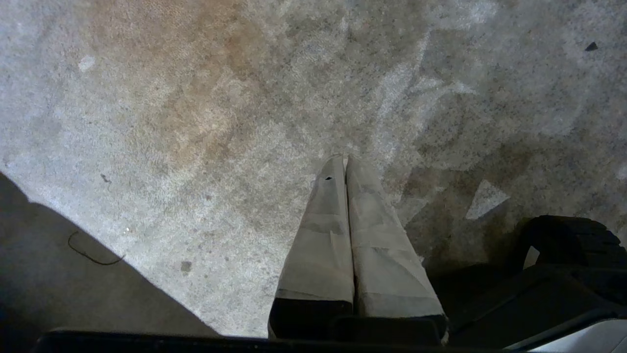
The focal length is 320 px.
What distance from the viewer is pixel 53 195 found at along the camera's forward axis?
1.663 ft

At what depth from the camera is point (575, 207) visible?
0.470m

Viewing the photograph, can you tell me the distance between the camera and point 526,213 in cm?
47.8

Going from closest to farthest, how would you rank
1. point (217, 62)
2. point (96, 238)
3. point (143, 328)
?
point (217, 62) < point (96, 238) < point (143, 328)

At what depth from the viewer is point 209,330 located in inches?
22.71

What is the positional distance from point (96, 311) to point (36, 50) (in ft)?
1.440

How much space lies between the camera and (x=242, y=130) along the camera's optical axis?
45.9 centimetres

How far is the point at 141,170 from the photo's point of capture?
486 mm

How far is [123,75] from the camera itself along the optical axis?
44.3 centimetres

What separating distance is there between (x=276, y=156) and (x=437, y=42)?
0.879ft

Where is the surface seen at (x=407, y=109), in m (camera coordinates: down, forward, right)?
(-0.104, 0.439, 0.133)

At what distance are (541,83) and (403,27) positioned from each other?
0.201 m

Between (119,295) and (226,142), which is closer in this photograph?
(226,142)

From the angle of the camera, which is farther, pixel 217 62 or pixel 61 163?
pixel 61 163

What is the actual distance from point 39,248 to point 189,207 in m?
0.284

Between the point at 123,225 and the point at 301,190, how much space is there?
30.0 centimetres

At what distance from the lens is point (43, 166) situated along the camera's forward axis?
0.492 meters

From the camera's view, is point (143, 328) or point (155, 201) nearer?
point (155, 201)

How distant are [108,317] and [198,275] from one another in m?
0.203

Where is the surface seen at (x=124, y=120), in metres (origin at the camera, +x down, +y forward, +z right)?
(-0.092, 0.463, -0.276)

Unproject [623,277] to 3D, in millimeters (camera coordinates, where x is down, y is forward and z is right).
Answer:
(92, 309, 305)

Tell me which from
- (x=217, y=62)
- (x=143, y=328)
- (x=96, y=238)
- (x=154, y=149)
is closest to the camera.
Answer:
(x=217, y=62)

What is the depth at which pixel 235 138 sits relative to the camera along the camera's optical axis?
1.517 ft
